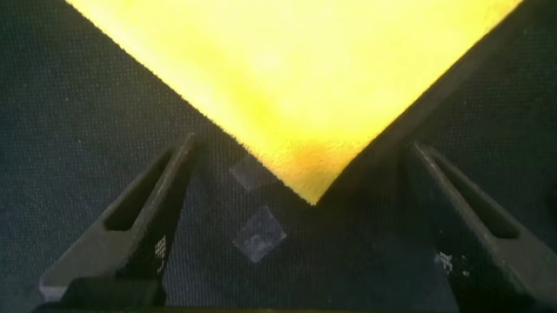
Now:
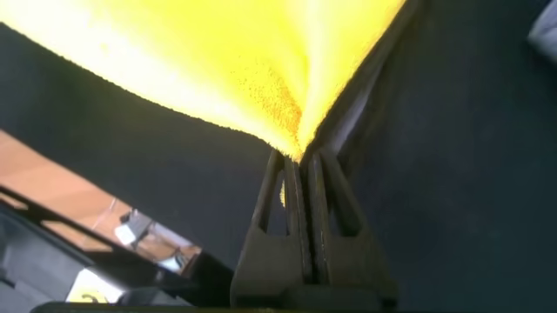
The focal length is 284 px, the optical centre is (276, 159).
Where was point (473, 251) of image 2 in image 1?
out of view
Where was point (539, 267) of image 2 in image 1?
out of view
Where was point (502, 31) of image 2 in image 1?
[524, 180]
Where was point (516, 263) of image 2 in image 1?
out of view
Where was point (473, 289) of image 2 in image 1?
out of view
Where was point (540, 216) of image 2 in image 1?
out of view
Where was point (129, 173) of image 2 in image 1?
out of view
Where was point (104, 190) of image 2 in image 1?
out of view
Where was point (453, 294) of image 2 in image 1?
out of view
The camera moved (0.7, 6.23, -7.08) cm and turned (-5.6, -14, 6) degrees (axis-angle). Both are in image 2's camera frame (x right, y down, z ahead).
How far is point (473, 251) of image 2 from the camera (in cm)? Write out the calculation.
Match in image 1: out of view, so can't triangulate
Depth by eye ≈ 22.3 cm
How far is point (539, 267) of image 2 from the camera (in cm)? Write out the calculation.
Match in image 1: out of view, so can't triangulate
Depth by eye ≈ 21.6 cm
